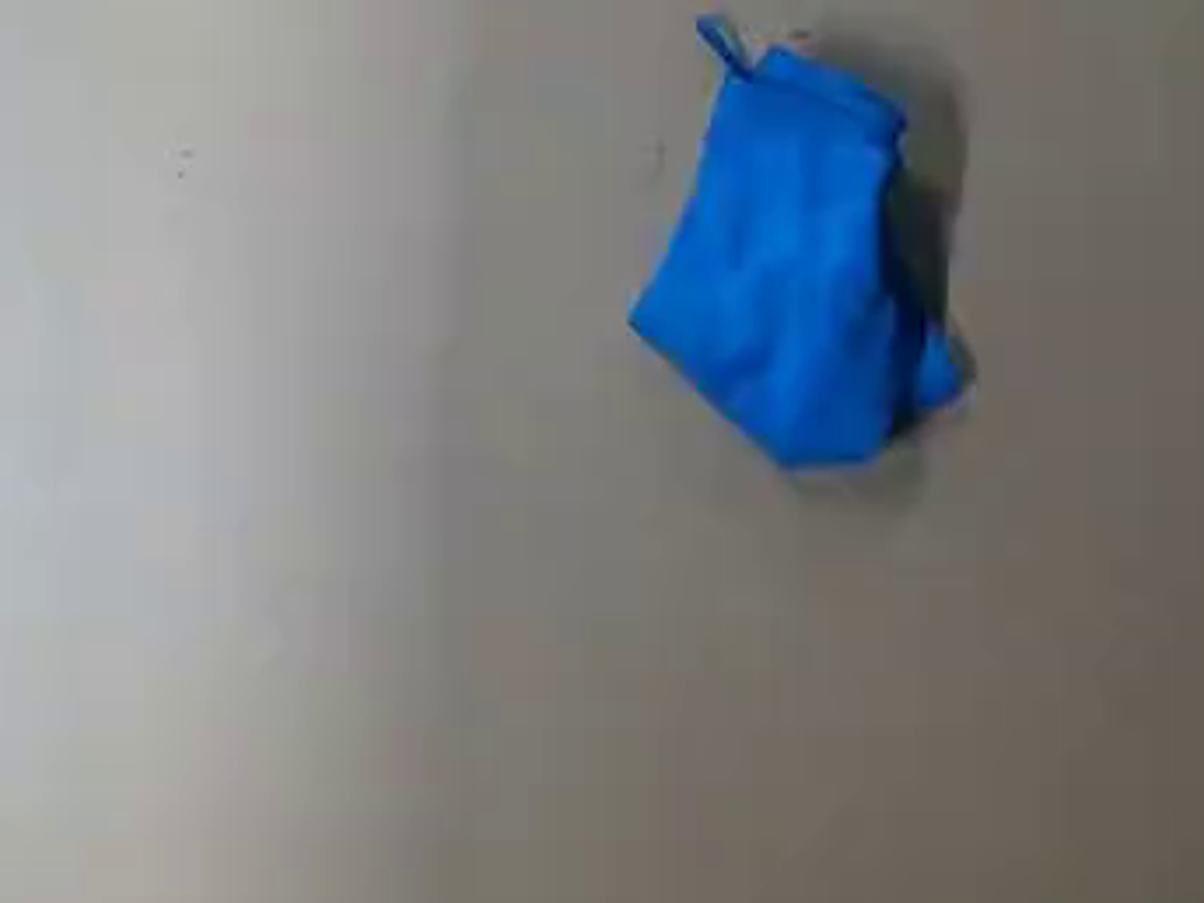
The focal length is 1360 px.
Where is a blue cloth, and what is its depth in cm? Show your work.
Position in the image: (775, 302)
Opposite edges: (770, 454), (861, 84)
Size in pixels = sqrt((861 - 770)**2 + (454 - 84)**2) = 381 px
Physical size ~ 15.2 cm
Depth = focal length * physical size / size in pixels = 1360 * 15.2 / 381 = 54.3 cm
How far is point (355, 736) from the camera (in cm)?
61.8
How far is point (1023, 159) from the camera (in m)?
0.569
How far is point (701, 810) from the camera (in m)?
0.628
